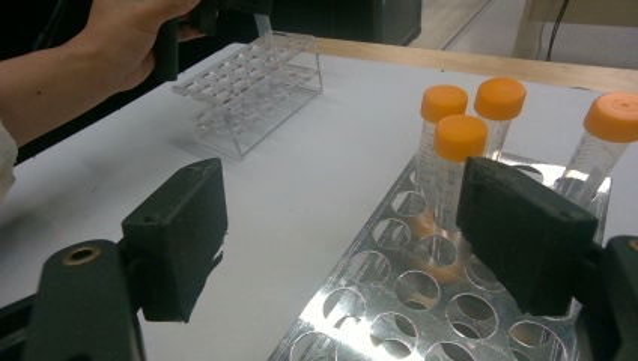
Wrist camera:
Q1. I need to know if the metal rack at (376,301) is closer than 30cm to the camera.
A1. Yes

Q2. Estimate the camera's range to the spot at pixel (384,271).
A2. 15.4cm

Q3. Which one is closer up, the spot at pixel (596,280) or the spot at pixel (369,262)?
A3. The spot at pixel (596,280)

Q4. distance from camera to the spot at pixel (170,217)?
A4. 6.9cm

